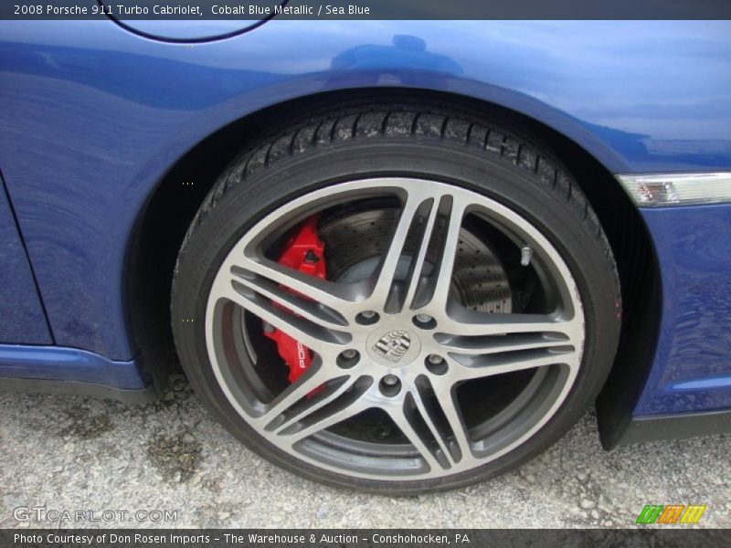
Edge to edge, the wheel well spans 0.8 m.
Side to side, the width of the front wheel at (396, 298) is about 0.6 m.
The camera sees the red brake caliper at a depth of 1.6 m.
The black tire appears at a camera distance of 1.4 m.
